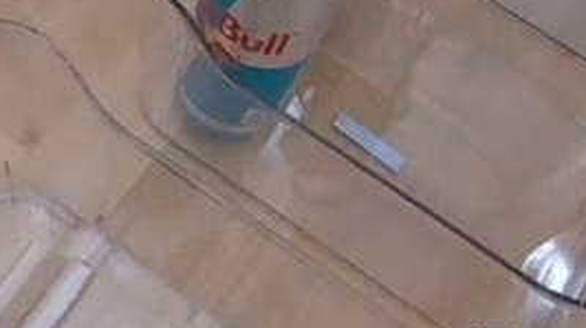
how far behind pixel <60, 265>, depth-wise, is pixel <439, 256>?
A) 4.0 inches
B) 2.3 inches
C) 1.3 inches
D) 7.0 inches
B)
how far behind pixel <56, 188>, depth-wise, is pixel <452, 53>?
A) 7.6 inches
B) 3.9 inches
B)
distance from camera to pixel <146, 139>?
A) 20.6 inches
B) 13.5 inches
B)
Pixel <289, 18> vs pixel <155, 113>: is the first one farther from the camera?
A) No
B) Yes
A)
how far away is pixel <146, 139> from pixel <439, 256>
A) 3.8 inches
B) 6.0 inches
B)
